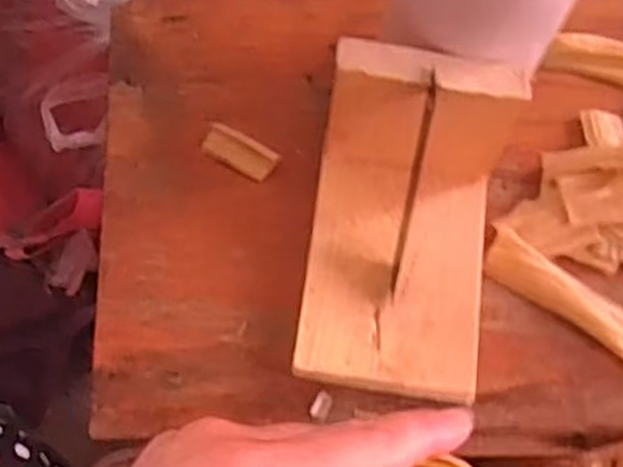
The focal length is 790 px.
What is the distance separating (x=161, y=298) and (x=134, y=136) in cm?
8.6

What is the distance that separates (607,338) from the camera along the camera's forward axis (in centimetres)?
35.5

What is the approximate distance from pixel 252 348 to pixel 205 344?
0.069 feet

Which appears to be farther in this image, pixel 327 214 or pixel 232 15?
pixel 232 15

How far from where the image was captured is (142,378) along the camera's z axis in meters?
0.338

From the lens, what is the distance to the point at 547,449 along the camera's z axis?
53.5cm

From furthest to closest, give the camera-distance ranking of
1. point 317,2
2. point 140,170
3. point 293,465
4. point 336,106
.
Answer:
point 317,2 → point 140,170 → point 336,106 → point 293,465

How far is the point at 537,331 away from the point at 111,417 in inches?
7.50

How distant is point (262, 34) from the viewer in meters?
0.409

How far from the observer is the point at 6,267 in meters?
0.669

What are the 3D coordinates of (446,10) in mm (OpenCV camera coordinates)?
(51, -86, 307)

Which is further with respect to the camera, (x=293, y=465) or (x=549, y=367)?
(x=549, y=367)

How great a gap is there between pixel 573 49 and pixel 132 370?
268mm

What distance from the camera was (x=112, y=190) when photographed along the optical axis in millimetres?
373

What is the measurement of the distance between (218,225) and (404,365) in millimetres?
106

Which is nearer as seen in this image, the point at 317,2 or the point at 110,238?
the point at 110,238

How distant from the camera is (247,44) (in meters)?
0.407

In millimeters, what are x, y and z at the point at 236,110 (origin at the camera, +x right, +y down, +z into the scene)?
(-38, -62, 393)

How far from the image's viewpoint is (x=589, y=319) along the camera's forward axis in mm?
356

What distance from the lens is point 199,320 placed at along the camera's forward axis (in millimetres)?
351

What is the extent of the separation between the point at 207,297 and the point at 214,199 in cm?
4.9

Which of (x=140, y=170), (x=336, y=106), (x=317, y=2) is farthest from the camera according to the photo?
(x=317, y=2)

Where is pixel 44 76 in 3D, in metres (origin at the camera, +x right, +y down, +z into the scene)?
(-0.207, -0.122, 0.594)
